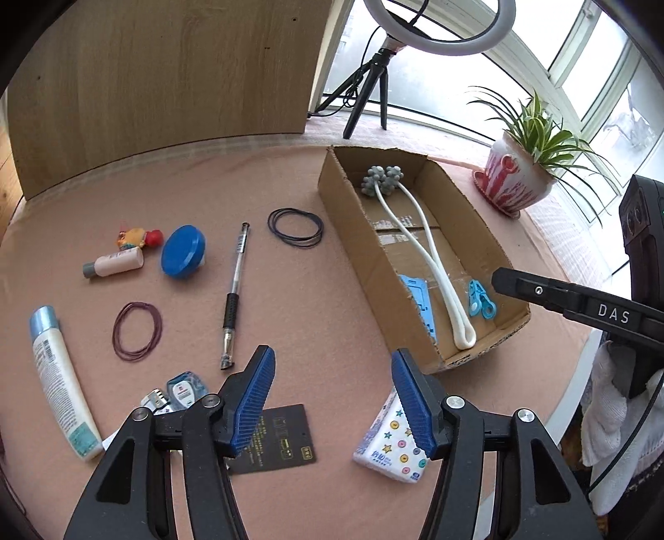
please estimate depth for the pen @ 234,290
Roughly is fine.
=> Roughly 210 millimetres.
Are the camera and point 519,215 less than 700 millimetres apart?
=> Yep.
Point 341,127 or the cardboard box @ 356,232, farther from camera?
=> Point 341,127, it's more distant.
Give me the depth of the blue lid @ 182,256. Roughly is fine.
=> Approximately 193 millimetres.
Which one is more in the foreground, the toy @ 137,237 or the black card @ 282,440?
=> The black card is closer to the camera.
